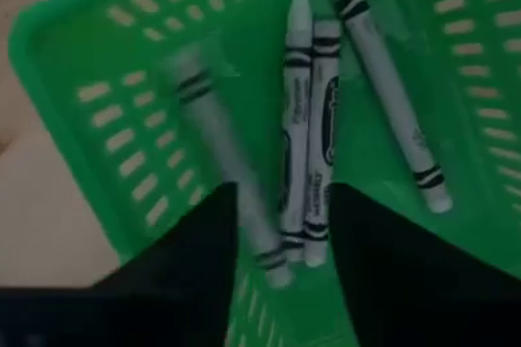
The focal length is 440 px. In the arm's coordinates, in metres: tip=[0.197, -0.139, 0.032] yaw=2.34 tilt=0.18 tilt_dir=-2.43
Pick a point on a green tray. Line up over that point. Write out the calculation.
Green tray: pixel (512, 85)
Going straight down, the gripper lands at: (277, 171)
Gap right in the picture ≈ 0.061 m
Gap up in the picture ≈ 0.029 m
Picture right, in the arm's axes = (cos(yaw), sin(yaw)) = (cos(2.34), sin(2.34)) = (-0.696, 0.718)
Picture up, in the arm's axes = (-sin(yaw), cos(yaw)) = (-0.718, -0.696)
Move = gap right · picture right + gap up · picture up = 0.061 · (-0.696, 0.718) + 0.029 · (-0.718, -0.696) = (-0.063, 0.024) m
Target = tip + move = (0.197, -0.139) + (-0.063, 0.024) = (0.134, -0.115) m
Length of the move = √((-0.063)² + 0.024²) = 0.067 m
Lined up before moving (within 0.02 m)? 0.067 ≥ 0.02, so no
